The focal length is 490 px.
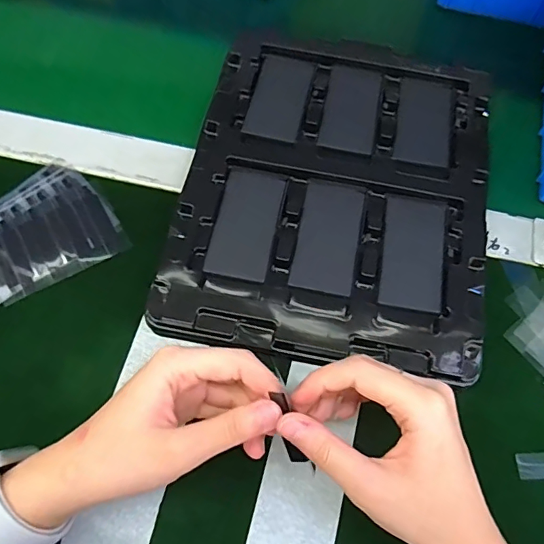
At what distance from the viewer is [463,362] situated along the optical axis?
30.9cm

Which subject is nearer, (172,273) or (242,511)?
(242,511)

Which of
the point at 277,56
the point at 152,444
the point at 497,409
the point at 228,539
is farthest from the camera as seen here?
the point at 277,56

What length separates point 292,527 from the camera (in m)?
0.295

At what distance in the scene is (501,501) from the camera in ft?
1.003

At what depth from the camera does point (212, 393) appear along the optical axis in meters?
0.286

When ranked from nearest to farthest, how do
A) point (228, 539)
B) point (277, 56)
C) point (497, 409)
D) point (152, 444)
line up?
point (152, 444) → point (228, 539) → point (497, 409) → point (277, 56)

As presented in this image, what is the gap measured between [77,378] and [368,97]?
31.0 centimetres

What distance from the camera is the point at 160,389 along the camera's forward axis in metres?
0.250

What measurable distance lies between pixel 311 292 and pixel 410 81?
213mm

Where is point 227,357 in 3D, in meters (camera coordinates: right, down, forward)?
(-0.023, 0.044, 0.254)

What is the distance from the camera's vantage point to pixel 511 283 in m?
0.359

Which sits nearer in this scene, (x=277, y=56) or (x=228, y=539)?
(x=228, y=539)

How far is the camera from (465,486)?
0.231 metres

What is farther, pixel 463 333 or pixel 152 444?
pixel 463 333

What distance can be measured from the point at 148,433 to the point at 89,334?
0.428 feet

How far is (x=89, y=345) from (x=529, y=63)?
0.471m

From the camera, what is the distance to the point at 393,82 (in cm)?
41.3

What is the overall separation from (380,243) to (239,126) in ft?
0.486

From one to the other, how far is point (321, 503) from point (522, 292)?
0.687 feet

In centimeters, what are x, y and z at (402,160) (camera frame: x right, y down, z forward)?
(10.2, -8.7, 37.9)

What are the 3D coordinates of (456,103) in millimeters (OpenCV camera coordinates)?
(154, -141, 403)

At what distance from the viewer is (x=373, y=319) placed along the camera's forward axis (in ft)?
1.067
